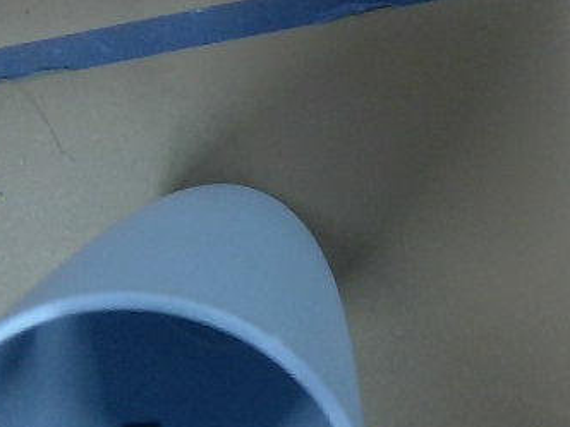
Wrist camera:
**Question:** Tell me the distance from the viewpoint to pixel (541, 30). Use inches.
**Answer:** It's roughly 8.0 in from the lens.

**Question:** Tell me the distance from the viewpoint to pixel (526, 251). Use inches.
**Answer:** It's roughly 8.8 in from the lens.

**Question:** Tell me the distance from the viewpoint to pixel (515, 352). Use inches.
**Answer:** It's roughly 9.2 in from the lens.

